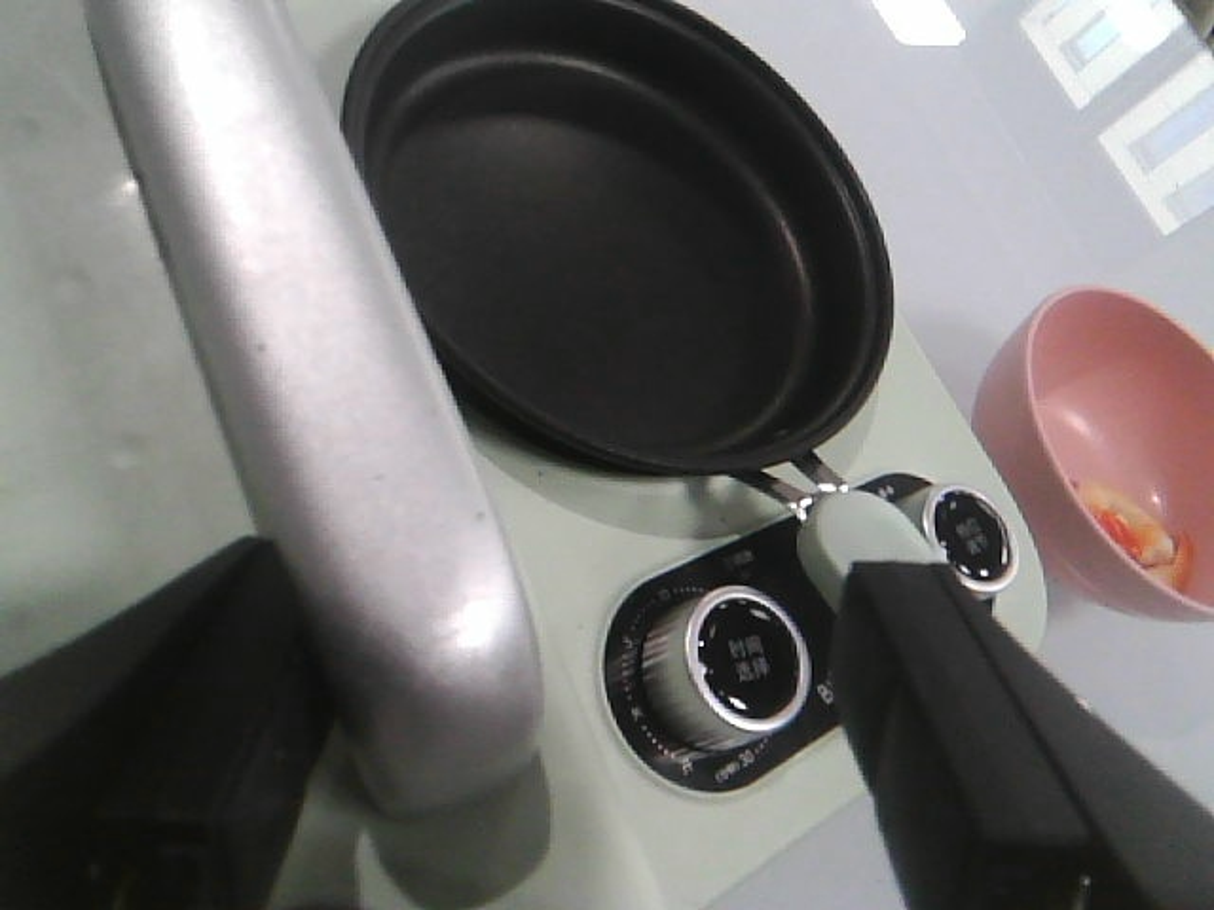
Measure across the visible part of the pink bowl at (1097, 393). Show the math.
Real span ≈ 12.2 cm
Edges: (1093, 287), (1093, 598)
Span in the image = 598 - 287 = 311 px
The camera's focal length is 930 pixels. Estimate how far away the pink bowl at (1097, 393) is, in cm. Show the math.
Distance = focal length * real span / span in the image = 930 * 12.2 / 311 = 36.5 cm
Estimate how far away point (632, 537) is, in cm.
22.6
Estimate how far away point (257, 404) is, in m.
0.100
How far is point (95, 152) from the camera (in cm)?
13.9
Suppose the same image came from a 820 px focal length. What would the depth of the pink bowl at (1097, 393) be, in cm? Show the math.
Distance = focal length * real span / span in the image = 820 * 12.2 / 311 = 32.2 cm
